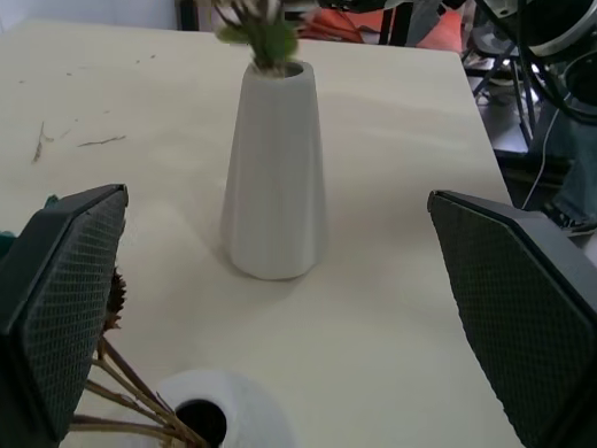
**Am I right that the short rounded white vase seen at (274, 209) is wider than 0.03m?**
yes

